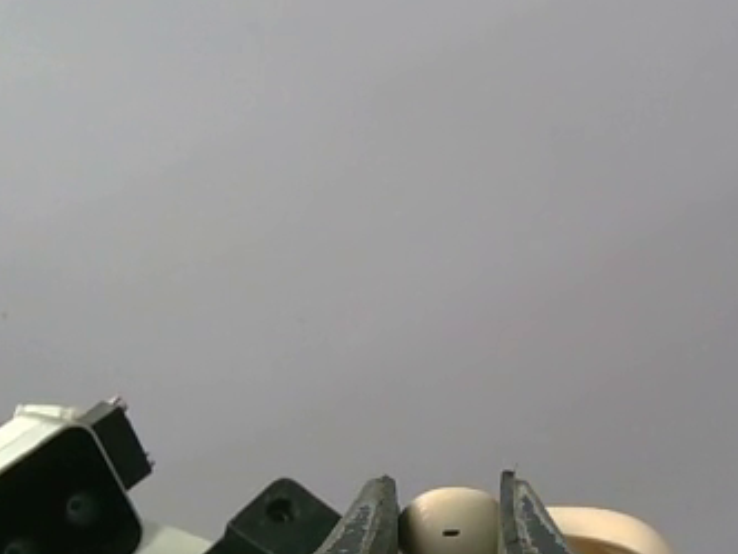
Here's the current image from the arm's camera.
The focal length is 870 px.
the spot at 285,243 range from camera (centimeters) = 61
depth to the spot at 63,383 (centimeters) = 59
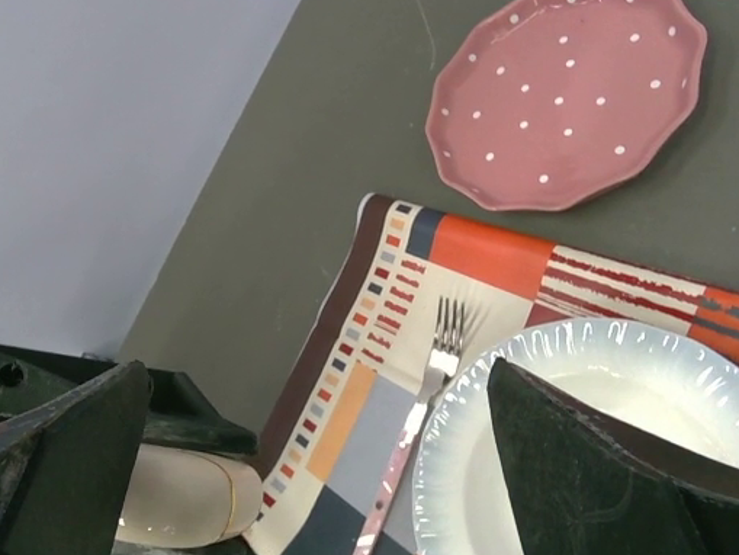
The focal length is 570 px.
the spot at 607,116 range from camera (centimeters) = 41
depth to the spot at 339,217 (centimeters) = 53
